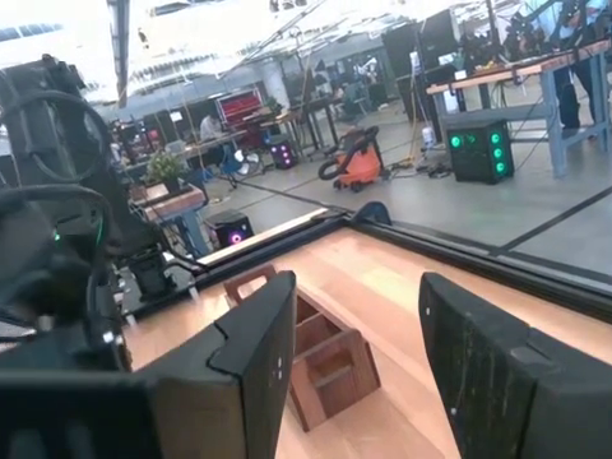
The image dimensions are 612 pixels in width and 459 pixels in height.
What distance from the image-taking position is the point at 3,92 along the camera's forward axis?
1.321 feet

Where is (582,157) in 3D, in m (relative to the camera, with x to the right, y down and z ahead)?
(2.045, -0.533, 2.960)

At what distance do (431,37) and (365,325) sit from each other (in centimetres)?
346.7

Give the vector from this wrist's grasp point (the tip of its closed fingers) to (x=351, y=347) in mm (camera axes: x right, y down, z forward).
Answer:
(23, 80, 236)

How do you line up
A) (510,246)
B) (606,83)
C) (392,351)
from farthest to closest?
(606,83)
(510,246)
(392,351)

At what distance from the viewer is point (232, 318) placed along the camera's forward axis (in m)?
0.078

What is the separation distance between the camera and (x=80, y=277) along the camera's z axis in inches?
12.00

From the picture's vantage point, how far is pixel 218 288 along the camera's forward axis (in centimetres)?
72.1

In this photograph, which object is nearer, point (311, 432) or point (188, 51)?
point (311, 432)

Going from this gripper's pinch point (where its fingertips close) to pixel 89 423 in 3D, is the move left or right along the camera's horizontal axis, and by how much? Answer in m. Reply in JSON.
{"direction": "left", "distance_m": 0.033}

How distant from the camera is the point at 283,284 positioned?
3.77 inches

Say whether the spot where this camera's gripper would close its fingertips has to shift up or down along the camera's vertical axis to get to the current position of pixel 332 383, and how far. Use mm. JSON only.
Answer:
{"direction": "down", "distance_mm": 109}

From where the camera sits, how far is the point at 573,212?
227.1 centimetres

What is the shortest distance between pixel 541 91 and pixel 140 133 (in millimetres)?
3722

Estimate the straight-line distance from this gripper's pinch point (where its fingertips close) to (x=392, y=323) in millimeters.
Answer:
359

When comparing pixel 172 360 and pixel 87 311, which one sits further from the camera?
pixel 87 311

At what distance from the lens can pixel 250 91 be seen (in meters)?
4.480

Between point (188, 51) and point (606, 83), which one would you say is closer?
point (606, 83)

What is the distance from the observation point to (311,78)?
4.453 meters

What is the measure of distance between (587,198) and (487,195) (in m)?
0.643

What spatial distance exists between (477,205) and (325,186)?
5.163ft

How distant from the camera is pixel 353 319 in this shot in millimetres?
484

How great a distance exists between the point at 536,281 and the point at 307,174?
410.2 centimetres

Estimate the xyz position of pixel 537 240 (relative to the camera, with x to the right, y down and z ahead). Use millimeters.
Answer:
(1222, 57, 2126)

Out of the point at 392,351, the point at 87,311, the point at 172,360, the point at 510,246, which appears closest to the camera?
the point at 172,360

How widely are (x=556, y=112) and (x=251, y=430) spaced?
3.255 m

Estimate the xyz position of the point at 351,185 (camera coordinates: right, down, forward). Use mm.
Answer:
(418, -402, 3778)
